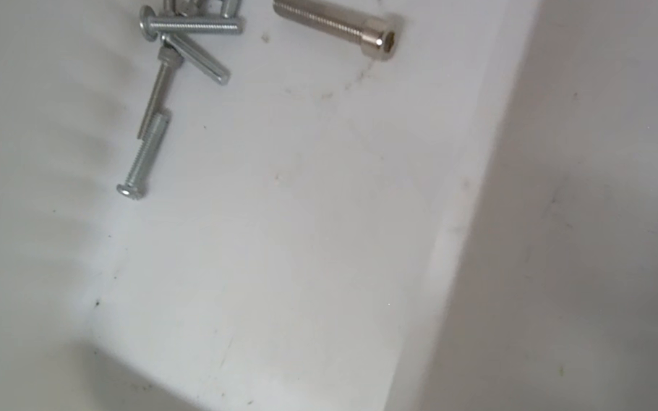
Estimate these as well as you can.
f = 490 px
**Question:** Does the gap between the lens and pixel <625, 240> exceed 8 cm?
**Answer:** yep

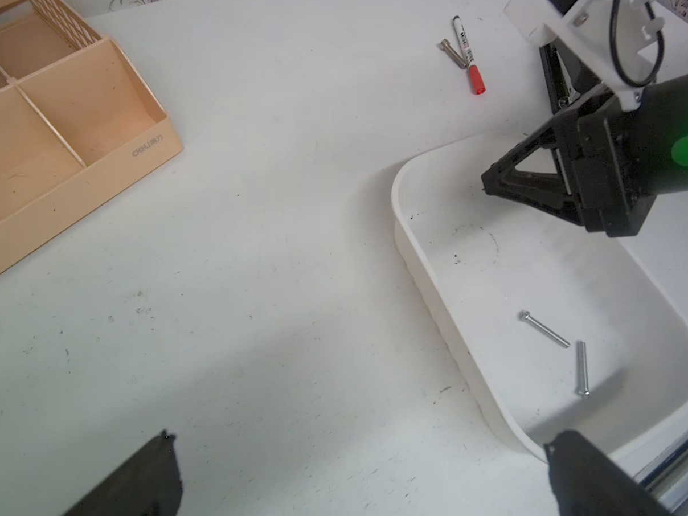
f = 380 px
**Question:** Does the gap between the lens and pixel <430, 441> exceed 13 cm?
**Answer:** yep

